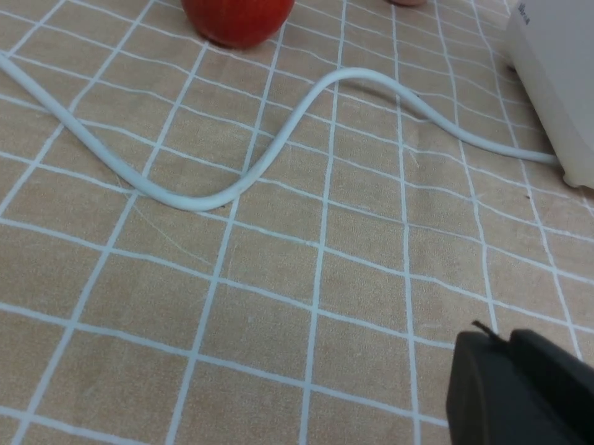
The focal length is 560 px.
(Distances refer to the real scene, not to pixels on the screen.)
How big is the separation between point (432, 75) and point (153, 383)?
14.29 inches

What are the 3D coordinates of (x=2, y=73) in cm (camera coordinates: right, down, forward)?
(-13.9, -7.0, 26.3)

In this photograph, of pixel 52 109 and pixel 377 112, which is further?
pixel 377 112

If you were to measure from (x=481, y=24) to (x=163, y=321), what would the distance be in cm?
53.3

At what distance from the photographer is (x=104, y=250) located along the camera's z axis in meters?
0.219

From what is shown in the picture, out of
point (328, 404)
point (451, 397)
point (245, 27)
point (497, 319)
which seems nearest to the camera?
point (451, 397)

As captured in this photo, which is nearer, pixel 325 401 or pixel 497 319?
pixel 325 401

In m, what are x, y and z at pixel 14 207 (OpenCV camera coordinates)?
(-0.109, -0.006, 0.215)

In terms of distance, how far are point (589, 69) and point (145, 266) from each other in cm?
33.9

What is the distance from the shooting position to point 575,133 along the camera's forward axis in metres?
0.394

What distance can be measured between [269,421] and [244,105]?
0.189 meters

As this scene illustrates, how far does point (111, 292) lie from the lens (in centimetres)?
20.7

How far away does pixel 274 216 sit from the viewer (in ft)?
0.894

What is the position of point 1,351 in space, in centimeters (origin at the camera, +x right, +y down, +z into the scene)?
(-9.4, 4.1, 17.6)

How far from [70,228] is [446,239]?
20.0 centimetres

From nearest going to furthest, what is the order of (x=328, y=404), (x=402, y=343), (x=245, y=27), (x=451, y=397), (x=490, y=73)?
(x=451, y=397)
(x=328, y=404)
(x=402, y=343)
(x=245, y=27)
(x=490, y=73)

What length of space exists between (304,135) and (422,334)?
13.7cm

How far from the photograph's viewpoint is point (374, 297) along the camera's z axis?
0.860ft

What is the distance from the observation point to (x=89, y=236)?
22.0cm

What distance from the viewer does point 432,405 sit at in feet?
0.763

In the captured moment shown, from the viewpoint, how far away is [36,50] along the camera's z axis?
0.283m

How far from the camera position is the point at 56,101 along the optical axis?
0.260m

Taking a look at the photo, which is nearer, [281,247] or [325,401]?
[325,401]
